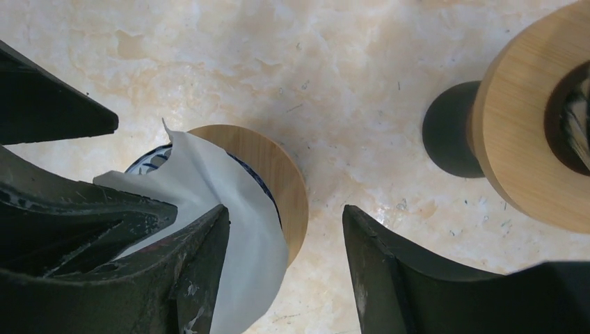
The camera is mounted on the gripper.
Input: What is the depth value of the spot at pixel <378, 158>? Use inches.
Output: around 11.9 in
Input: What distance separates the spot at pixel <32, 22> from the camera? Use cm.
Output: around 31.9 cm
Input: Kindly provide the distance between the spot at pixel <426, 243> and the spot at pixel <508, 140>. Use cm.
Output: around 17.7 cm
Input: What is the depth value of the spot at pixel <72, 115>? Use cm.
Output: around 16.8 cm
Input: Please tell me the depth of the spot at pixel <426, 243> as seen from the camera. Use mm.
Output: around 304 mm
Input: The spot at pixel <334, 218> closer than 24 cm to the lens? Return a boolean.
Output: false
